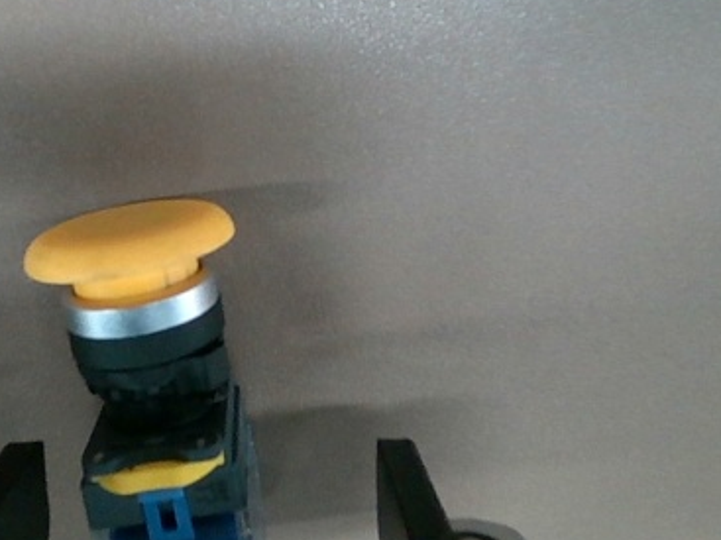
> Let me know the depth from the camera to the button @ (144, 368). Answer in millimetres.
143 millimetres
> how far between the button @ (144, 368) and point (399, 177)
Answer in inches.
2.6 inches
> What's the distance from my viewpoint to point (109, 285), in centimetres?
13.8 centimetres
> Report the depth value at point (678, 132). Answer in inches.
6.8 inches
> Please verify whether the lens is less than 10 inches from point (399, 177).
yep
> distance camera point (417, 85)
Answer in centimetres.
16.0 centimetres
